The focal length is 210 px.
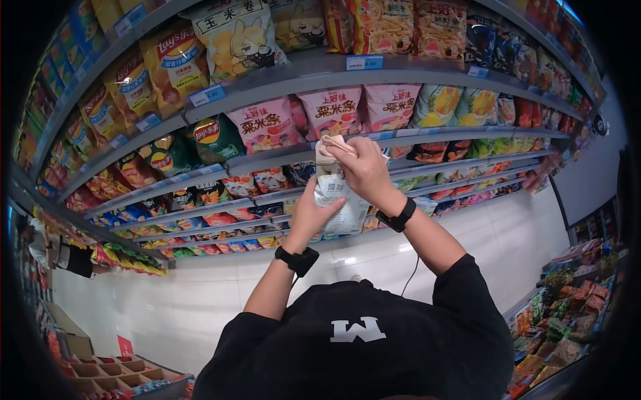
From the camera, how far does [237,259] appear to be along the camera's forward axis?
1.46 metres

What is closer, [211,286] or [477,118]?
[477,118]

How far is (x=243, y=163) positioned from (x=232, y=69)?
33.4 cm

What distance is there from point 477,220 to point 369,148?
6.123 ft

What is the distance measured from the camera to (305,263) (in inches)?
17.49

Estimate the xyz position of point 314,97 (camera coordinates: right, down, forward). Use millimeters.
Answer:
(-13, -233, 434)

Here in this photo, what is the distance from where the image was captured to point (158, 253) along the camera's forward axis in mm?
1357

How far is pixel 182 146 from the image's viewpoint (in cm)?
51.6

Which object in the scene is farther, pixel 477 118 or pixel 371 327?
pixel 477 118

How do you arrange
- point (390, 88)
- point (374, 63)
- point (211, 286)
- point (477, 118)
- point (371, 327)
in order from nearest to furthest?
point (371, 327) → point (374, 63) → point (390, 88) → point (477, 118) → point (211, 286)

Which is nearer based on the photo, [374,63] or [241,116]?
[374,63]

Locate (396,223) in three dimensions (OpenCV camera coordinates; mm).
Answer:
(154, 51, 394)

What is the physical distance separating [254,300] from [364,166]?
350 mm

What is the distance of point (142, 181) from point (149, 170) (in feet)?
0.18

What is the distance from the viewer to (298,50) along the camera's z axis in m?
0.40

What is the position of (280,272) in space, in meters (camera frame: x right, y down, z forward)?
(-0.080, 0.151, 0.390)

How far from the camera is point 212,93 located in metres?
0.34

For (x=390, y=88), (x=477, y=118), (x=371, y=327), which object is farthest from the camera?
(x=477, y=118)

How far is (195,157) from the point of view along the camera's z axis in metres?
0.57

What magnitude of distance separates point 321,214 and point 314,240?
0.98 m

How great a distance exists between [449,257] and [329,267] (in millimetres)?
1335

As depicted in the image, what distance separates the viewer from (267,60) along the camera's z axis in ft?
1.06

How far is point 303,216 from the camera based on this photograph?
0.42 m
